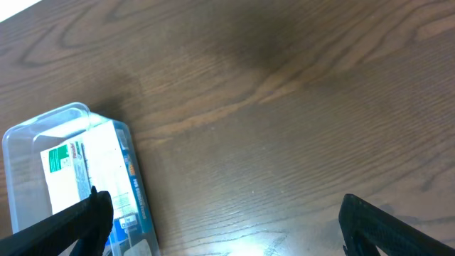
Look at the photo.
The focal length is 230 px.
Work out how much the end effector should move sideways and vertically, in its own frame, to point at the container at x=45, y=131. left: 10.0 inches and down: 2.6 inches
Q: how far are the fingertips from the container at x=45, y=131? 13.3 inches
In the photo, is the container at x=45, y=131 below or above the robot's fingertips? above
